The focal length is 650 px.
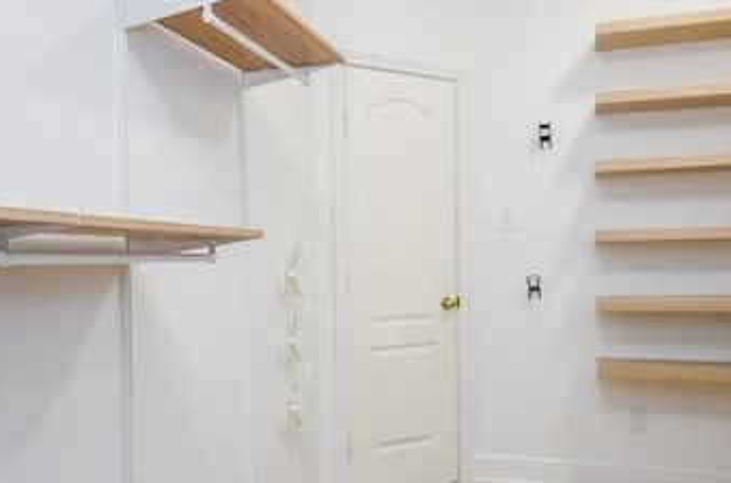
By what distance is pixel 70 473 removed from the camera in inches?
60.6

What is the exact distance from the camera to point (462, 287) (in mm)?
3513

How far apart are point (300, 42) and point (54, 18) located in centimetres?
84

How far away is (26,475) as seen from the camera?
1415mm

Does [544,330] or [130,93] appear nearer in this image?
[130,93]

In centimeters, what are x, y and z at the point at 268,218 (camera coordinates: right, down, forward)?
(-40, -9, 269)

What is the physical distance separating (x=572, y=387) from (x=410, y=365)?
863 millimetres

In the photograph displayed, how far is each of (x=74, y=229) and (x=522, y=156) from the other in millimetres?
2774

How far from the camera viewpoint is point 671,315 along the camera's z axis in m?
3.24

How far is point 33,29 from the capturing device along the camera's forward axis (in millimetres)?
1482

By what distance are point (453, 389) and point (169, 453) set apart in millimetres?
1907

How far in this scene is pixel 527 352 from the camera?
11.4 feet

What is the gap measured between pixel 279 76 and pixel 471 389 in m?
1.98

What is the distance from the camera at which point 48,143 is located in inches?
59.7

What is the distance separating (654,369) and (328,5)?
236cm

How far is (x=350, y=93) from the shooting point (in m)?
3.27

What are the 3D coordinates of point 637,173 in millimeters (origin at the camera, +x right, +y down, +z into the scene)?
(1353, -331, 3261)

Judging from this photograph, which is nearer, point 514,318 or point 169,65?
point 169,65

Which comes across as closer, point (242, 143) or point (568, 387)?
point (242, 143)

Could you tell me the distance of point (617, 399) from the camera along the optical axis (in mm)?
3328

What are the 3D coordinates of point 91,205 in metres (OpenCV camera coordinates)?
(-0.68, -0.09, 1.65)

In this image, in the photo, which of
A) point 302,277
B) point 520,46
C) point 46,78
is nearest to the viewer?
point 46,78

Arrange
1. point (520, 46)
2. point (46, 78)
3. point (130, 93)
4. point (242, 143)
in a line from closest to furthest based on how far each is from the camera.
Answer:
point (46, 78), point (130, 93), point (242, 143), point (520, 46)
